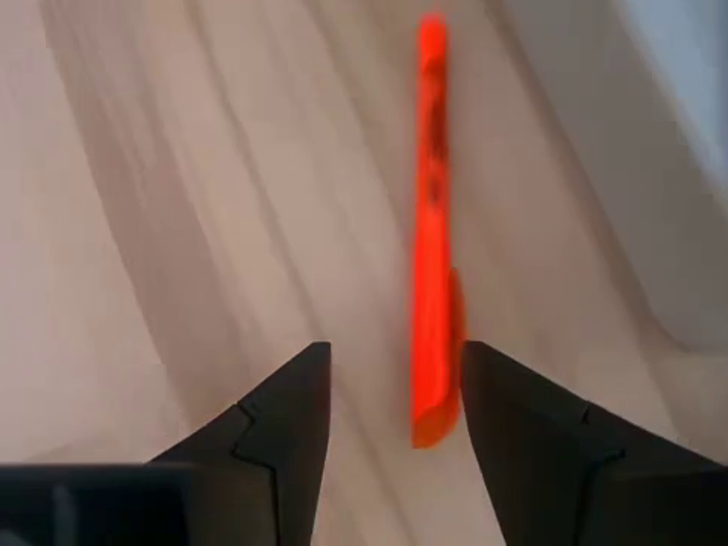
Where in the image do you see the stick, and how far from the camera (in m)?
(436,228), 0.155 m

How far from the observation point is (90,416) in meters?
0.153

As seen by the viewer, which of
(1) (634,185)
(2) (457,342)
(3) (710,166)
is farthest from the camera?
(2) (457,342)

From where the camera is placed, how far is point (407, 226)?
161mm

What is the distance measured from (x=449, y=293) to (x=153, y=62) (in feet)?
0.423

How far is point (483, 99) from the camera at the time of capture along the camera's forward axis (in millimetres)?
167

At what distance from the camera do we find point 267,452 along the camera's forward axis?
2.33 inches

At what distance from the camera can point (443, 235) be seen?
0.509 ft

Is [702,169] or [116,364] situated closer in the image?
[702,169]

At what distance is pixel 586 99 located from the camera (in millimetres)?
137

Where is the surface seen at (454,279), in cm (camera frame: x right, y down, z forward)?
(2.9, 0.2, 15.6)

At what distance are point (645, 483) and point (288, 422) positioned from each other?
4.3 cm

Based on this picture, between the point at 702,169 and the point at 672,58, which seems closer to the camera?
the point at 702,169

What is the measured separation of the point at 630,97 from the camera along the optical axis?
0.386ft

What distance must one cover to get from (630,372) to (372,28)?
0.469 feet

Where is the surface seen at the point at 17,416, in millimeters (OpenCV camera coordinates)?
(-110, 46, 153)

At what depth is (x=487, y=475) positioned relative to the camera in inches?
3.59
